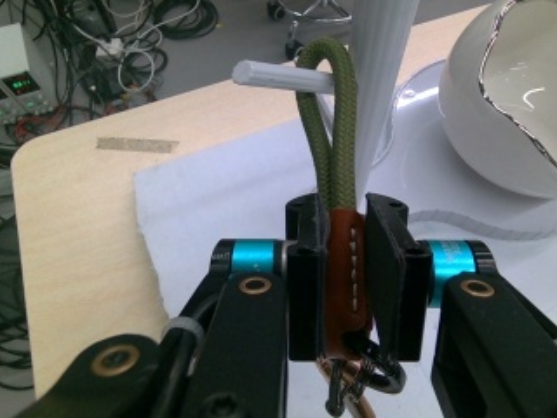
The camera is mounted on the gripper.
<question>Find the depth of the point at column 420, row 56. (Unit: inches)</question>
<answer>14.1 in</answer>
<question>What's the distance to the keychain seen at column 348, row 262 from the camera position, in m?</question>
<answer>0.097 m</answer>
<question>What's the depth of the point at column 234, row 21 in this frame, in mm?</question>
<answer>1344 mm</answer>
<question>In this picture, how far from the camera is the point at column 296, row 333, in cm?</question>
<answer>8.4 cm</answer>
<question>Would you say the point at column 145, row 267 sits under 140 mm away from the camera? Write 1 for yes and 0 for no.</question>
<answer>0</answer>
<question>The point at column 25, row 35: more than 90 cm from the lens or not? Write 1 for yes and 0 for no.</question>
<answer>1</answer>
